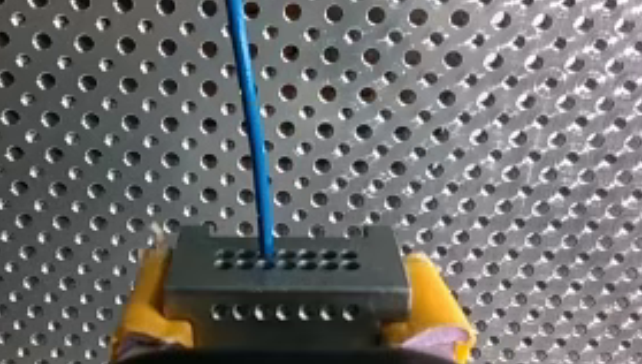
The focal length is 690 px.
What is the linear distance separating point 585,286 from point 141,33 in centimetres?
28.5

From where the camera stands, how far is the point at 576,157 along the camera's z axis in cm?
37.4

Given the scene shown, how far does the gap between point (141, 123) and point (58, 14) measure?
0.065 m

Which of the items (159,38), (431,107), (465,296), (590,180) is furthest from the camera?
(465,296)

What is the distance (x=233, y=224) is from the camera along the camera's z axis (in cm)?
38.0

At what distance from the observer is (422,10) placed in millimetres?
336

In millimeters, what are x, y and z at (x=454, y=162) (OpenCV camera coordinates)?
(70, -10, 371)

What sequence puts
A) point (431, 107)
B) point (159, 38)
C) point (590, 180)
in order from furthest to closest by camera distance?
1. point (590, 180)
2. point (431, 107)
3. point (159, 38)

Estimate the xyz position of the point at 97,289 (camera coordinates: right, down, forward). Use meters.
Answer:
(-0.128, 0.062, 0.392)

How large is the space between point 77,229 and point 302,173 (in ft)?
0.421

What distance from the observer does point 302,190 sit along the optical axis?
0.372 metres

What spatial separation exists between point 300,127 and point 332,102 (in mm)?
21

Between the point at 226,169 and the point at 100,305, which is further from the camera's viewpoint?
the point at 100,305

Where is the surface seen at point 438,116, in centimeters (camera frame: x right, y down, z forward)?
(6.0, -3.4, 35.9)

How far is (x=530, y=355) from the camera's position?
1.417 feet

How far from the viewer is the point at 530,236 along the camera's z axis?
394mm

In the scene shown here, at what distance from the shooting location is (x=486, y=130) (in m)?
0.364

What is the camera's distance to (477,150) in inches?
14.52

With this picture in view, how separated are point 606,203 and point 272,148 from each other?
184 mm

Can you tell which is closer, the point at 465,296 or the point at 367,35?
the point at 367,35

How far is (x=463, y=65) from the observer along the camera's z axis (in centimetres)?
34.7

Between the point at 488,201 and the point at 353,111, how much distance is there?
0.092 m
